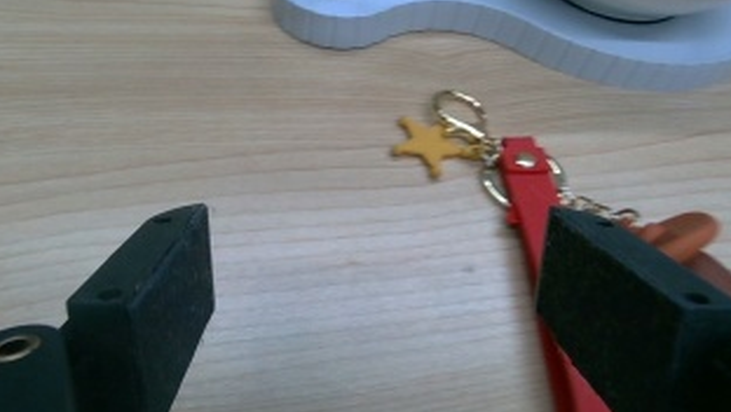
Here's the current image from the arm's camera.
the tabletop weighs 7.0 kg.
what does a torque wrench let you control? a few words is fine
how tightly a bolt is turned
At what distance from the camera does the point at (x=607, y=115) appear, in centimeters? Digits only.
22.1
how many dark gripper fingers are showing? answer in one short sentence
there are two dark gripper fingers showing.
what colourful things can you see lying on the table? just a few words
yellow star charm, red strap, light blue wavy-edged thing
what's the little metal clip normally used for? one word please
fastening
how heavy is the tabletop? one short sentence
the tabletop weighs 7.0 kg.
